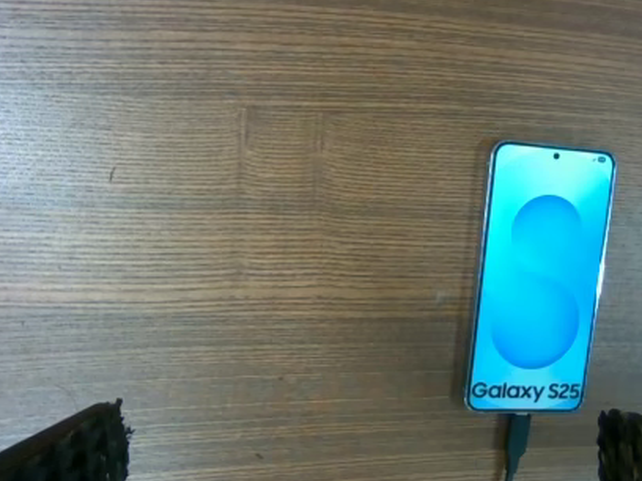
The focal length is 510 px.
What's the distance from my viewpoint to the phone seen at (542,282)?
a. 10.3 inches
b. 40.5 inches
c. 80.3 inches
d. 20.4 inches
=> a
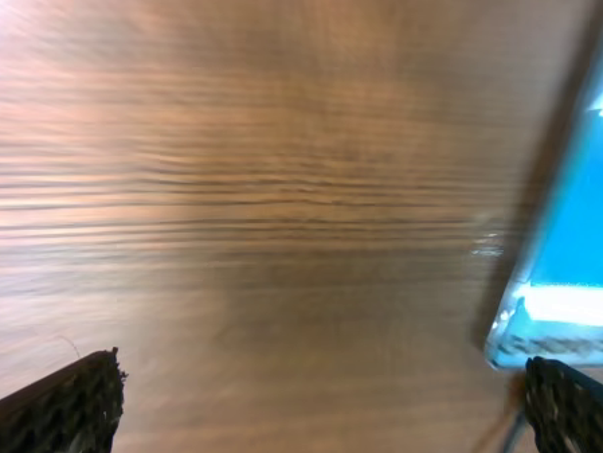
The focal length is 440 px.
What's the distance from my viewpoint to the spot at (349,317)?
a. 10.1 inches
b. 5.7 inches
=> b
